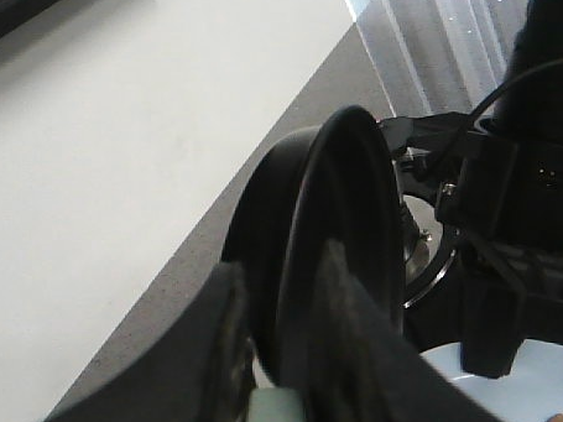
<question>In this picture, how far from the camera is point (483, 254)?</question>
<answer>30.8 centimeters.</answer>
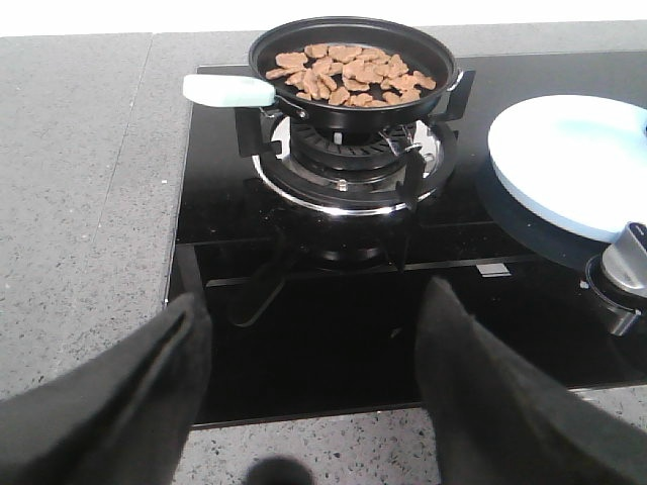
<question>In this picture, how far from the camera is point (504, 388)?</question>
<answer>8.1 centimeters.</answer>
